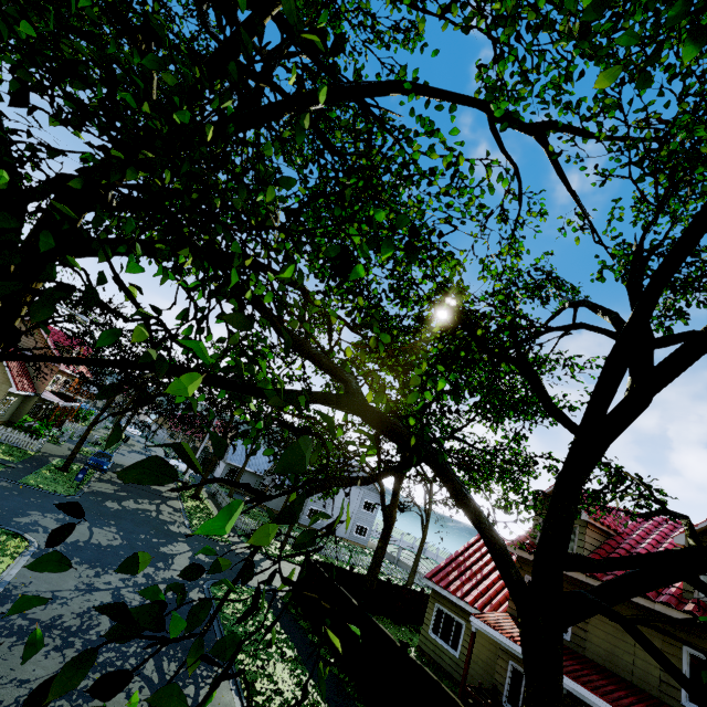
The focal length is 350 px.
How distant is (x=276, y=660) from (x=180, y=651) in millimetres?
3363

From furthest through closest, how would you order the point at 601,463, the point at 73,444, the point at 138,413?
1. the point at 73,444
2. the point at 138,413
3. the point at 601,463

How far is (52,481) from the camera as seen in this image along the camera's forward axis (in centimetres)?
2197

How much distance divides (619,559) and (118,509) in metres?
25.6

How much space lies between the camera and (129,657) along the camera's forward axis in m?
9.70

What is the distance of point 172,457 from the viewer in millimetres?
59500

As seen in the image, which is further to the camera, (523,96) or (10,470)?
(10,470)

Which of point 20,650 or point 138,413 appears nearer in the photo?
point 20,650

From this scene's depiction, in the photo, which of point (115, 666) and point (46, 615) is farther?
point (46, 615)

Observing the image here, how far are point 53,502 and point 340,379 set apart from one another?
22684 mm

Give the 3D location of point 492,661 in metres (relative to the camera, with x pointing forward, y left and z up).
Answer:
(14.74, -5.78, -12.83)

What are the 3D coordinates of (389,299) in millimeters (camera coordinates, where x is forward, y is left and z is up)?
(10430, -1059, 1581)

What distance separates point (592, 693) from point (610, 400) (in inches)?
376

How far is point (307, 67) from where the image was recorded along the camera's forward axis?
10.7 m

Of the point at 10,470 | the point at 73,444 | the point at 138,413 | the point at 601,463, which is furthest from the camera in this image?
the point at 73,444

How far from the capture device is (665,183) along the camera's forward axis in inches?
387

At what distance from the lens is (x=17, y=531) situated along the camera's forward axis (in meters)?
14.0

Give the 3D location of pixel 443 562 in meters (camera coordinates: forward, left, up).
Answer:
(19.31, -4.92, -11.44)

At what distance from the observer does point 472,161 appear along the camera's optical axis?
28.1ft

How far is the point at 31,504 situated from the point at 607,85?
2464 centimetres

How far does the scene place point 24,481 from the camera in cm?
1978

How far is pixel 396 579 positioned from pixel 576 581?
25993 millimetres

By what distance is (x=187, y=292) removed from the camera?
15.3ft
